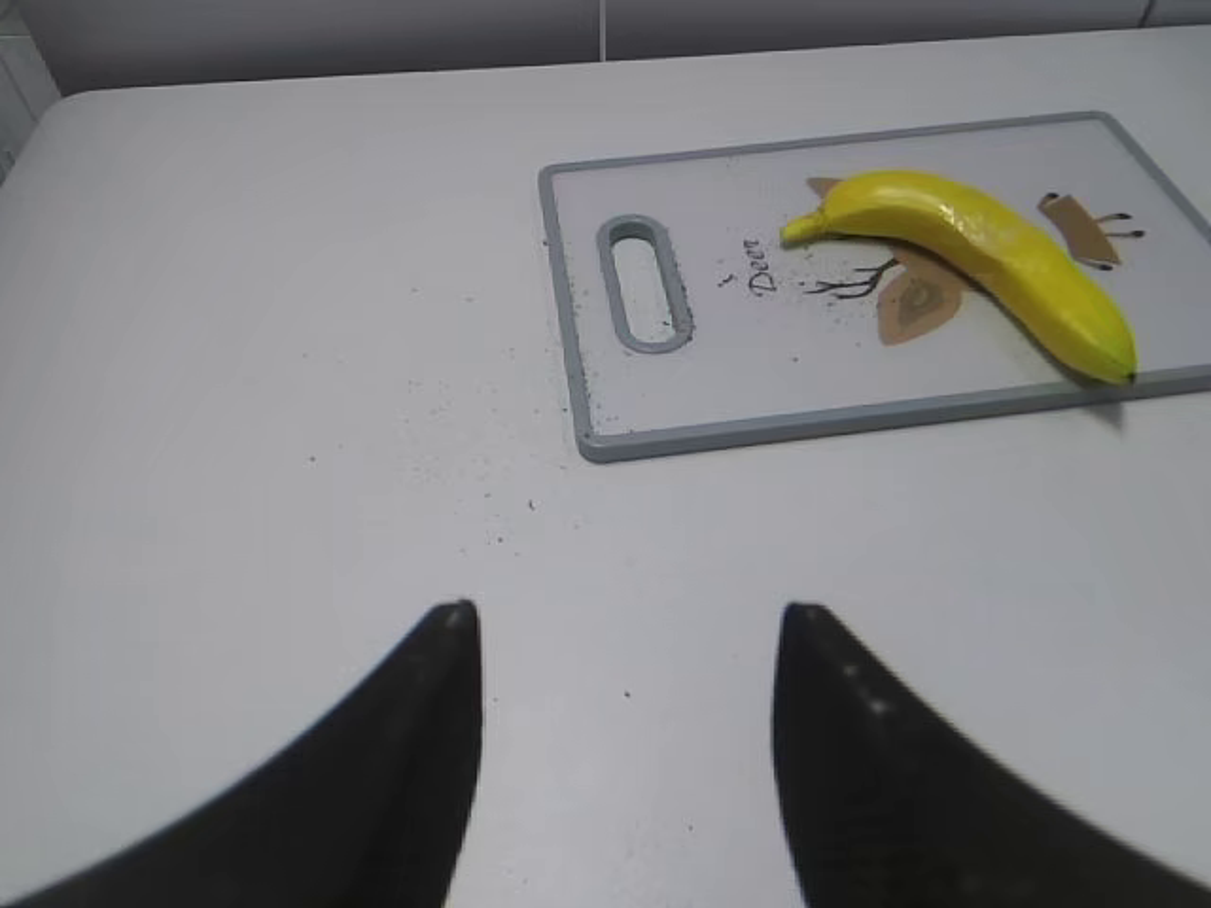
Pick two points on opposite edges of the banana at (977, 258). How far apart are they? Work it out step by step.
Actual span ≈ 16.1 cm
Endpoints: (828, 194), (1127, 323)
Apparent span = sqrt((1127 - 828)^2 + (323 - 194)^2) = 326 px
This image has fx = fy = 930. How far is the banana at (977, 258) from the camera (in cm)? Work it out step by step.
Depth = focal length * actual span / apparent span = 930 * 16.1 / 326 = 45.9 cm
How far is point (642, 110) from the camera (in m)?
0.613
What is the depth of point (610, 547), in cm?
39.7
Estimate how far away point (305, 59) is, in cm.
66.6
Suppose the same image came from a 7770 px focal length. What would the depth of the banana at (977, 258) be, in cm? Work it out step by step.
Depth = focal length * actual span / apparent span = 7770 * 16.1 / 326 = 383.7 cm
